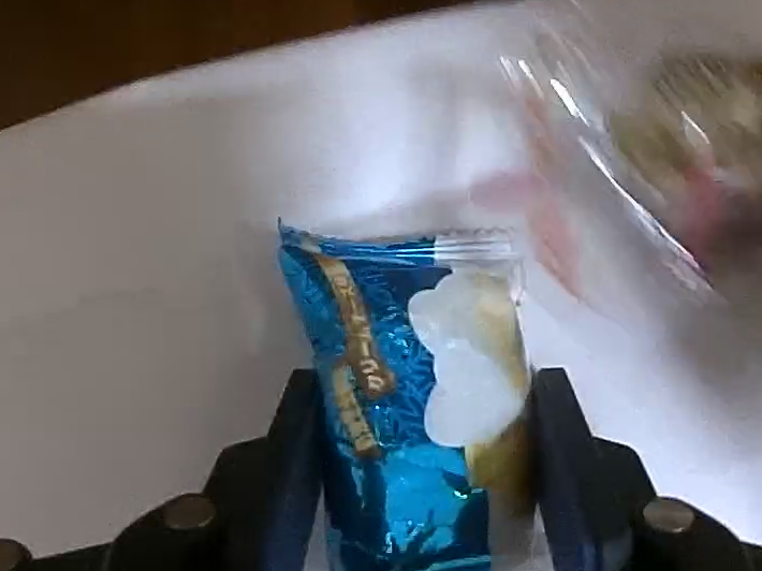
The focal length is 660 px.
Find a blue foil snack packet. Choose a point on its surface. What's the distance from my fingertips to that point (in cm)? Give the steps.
Where the fingertips would meet: pixel (417, 396), depth ≈ 13.1 cm
Blue foil snack packet: pixel (412, 322), depth ≈ 10.8 cm
Forward = object depth - fingertip depth = 10.8 - 13.1 = -2.3 cm
Right of the fingertips ≈ -0.1 cm
Down from the fingertips ≈ -1.9 cm
Distance = √(forward² + right² + down²) = √((-2.3)² + (-0.1)² + (-1.9)²) = 3.0 cm
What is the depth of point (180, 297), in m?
0.135
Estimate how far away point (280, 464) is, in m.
0.089
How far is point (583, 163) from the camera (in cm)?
13.6
